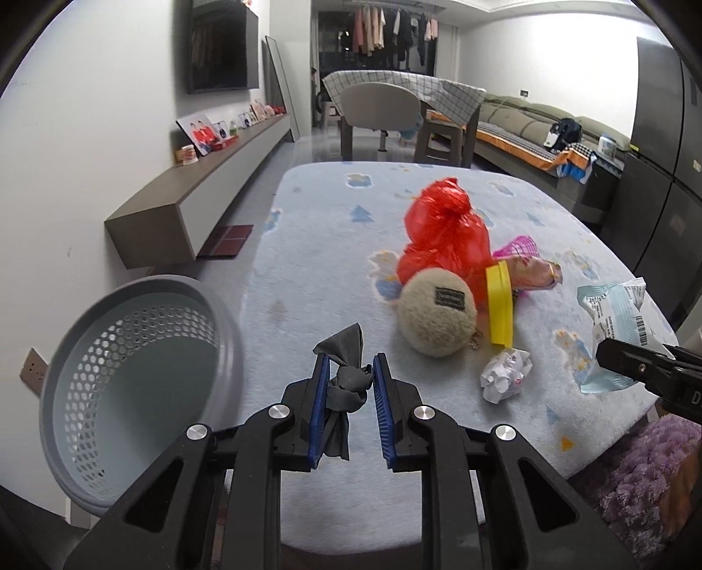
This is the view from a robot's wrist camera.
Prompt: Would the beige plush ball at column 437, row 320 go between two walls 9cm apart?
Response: yes

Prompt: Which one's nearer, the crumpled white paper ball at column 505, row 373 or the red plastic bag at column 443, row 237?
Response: the crumpled white paper ball

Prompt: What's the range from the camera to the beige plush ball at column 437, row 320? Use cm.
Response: approximately 19.3cm

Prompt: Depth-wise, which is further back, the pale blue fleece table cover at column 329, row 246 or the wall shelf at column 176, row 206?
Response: the wall shelf

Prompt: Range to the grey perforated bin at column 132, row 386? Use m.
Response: approximately 0.271m

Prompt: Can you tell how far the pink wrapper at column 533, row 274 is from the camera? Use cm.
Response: approximately 20.7cm

